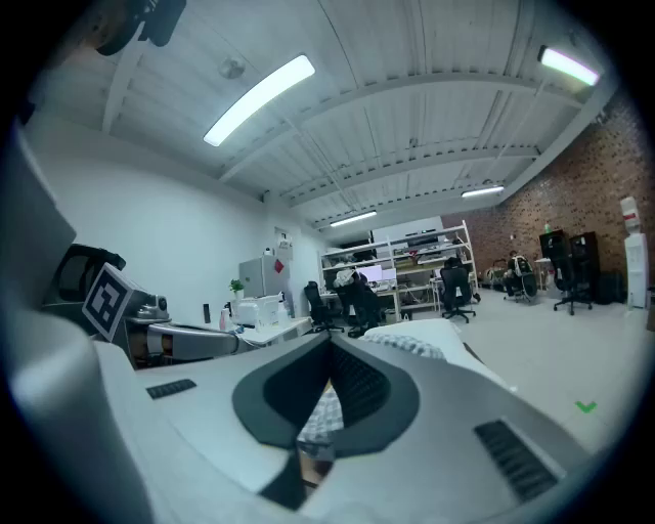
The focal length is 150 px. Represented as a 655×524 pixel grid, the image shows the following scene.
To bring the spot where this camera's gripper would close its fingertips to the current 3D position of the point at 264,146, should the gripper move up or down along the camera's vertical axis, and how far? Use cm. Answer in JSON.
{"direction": "up", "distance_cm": 138.3}

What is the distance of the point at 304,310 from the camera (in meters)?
2.976

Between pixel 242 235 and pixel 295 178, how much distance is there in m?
1.314

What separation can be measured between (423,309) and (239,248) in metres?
4.044

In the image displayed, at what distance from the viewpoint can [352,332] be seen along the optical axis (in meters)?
2.575

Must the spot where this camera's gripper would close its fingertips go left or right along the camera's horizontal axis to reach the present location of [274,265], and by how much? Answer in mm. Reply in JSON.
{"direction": "left", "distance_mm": 715}

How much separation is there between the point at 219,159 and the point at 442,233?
183.57 inches

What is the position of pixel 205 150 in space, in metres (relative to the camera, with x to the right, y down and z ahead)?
(-1.606, -1.436, 1.388)

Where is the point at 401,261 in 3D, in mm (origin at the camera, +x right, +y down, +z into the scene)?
(1733, -14, 3491)

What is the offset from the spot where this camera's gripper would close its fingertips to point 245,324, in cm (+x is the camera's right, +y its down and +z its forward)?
(-77.0, 52.6, 114.2)

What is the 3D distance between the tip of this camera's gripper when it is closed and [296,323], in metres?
1.264

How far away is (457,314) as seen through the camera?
7.697ft

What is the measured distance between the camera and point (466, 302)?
203.0 centimetres

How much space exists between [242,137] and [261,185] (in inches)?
41.96

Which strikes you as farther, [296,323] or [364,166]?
[364,166]

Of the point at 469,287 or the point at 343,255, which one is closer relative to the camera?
the point at 469,287

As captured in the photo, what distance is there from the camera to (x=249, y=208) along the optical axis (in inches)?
91.76

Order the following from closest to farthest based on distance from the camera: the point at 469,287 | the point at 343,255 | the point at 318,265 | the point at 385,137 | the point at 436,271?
the point at 385,137 → the point at 469,287 → the point at 436,271 → the point at 318,265 → the point at 343,255

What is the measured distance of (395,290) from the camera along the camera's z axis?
2.675 metres

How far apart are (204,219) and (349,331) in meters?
2.902

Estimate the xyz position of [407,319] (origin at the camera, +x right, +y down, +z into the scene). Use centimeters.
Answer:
(135.0, 99.9, 239.3)

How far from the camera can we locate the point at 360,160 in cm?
214.4

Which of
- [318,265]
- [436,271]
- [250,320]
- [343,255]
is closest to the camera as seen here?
[250,320]

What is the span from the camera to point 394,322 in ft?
9.430

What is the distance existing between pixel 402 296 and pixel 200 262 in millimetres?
4005

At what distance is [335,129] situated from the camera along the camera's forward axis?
154.4 centimetres
